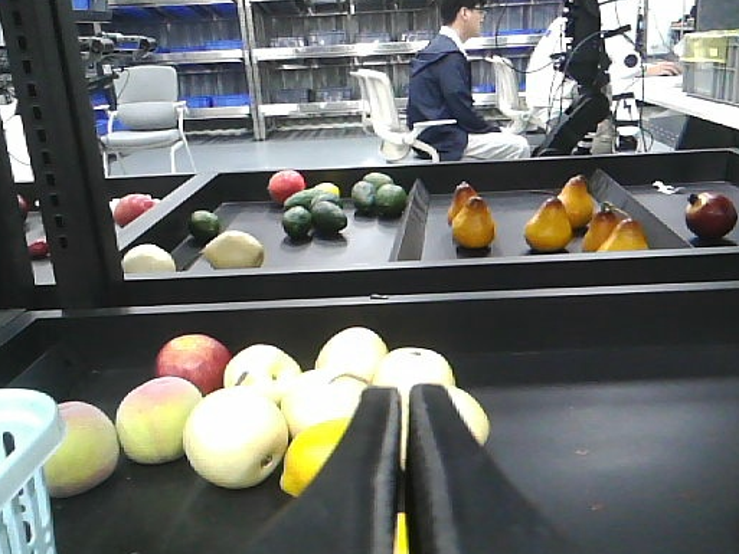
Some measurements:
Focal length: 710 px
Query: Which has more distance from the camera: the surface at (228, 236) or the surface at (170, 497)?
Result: the surface at (228, 236)
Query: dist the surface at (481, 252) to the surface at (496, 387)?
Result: 18.2 in
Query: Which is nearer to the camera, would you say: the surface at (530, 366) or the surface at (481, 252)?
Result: the surface at (530, 366)
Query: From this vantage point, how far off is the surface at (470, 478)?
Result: 3.4 in
